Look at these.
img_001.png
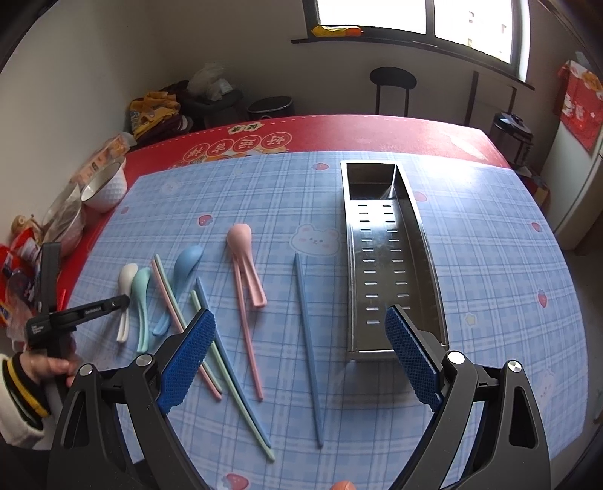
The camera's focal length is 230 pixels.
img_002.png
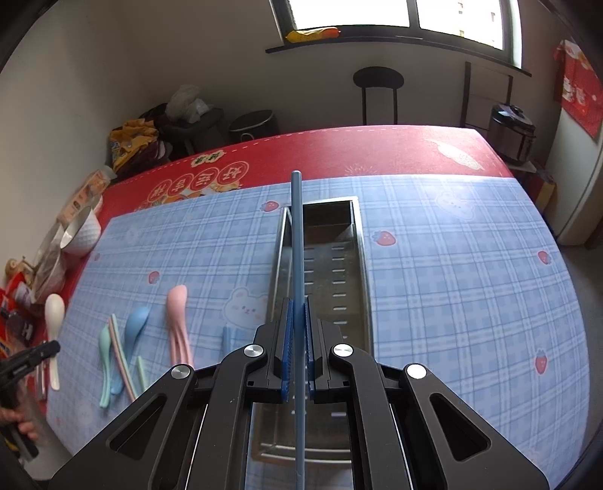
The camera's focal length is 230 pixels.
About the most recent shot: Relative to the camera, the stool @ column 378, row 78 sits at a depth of 0.81 m.
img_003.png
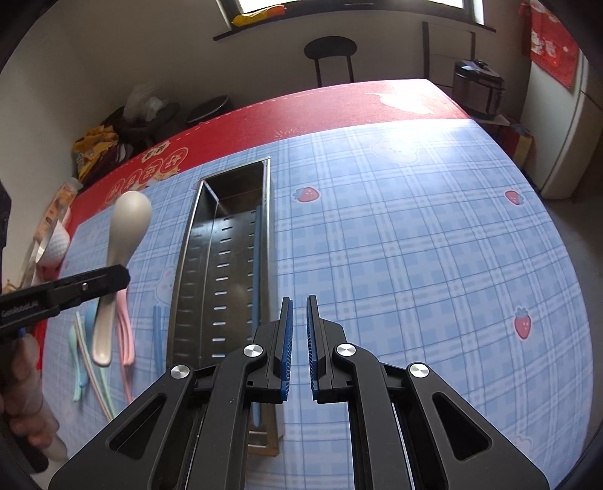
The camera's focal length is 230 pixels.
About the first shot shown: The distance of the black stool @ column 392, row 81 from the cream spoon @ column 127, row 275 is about 1.30 m.
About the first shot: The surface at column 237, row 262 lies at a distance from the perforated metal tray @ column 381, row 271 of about 0.18 m.
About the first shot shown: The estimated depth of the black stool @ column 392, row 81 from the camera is 0.88 m.
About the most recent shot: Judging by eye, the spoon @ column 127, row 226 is 0.14 m from the camera.
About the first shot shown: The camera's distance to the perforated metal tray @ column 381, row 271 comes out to 0.27 m.
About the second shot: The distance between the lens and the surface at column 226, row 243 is 0.33 m.
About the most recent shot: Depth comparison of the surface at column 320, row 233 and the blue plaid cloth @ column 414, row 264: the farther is the surface at column 320, row 233.
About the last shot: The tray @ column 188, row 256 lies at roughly 0.22 m from the camera.
